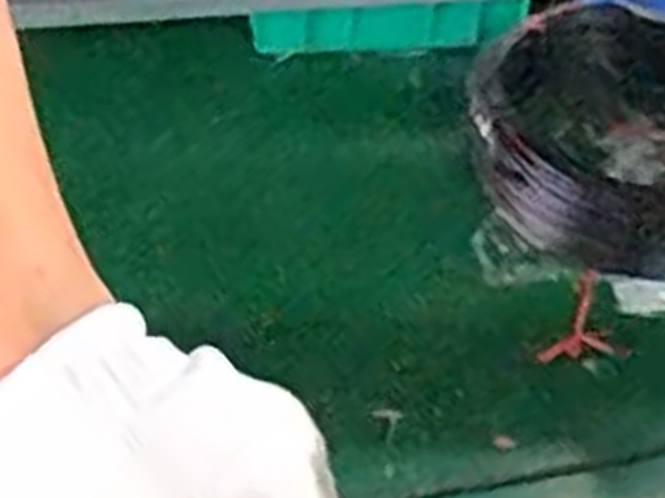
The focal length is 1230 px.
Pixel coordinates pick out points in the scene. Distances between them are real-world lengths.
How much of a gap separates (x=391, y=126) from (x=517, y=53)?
195mm

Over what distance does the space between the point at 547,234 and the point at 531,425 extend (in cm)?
23.4

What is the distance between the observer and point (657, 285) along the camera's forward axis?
1.482 metres

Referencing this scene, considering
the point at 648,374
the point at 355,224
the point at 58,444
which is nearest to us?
the point at 58,444

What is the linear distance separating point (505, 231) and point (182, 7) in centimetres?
59.4

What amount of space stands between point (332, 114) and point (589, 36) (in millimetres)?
361

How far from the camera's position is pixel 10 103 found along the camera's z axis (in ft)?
1.295

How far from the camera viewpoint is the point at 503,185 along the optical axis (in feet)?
5.118

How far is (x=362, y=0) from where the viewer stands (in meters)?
1.777

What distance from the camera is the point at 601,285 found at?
1.484m

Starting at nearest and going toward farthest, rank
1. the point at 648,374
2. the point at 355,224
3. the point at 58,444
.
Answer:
the point at 58,444 → the point at 648,374 → the point at 355,224

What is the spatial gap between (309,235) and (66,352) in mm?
1310

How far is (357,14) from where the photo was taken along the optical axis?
178.4 centimetres

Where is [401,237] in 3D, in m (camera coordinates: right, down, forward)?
(0.088, -0.015, 1.632)

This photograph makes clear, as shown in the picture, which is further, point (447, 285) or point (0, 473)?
point (447, 285)

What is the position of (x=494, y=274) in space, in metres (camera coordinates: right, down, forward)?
(0.196, 0.032, 1.542)

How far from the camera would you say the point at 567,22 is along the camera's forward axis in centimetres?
173.5

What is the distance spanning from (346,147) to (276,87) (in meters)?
0.149

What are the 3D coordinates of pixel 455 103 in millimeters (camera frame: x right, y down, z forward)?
(167, -200, 1718)

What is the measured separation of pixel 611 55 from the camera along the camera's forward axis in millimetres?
1712

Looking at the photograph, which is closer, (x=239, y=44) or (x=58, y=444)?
(x=58, y=444)

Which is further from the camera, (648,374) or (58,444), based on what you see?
(648,374)

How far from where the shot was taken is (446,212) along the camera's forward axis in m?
1.613
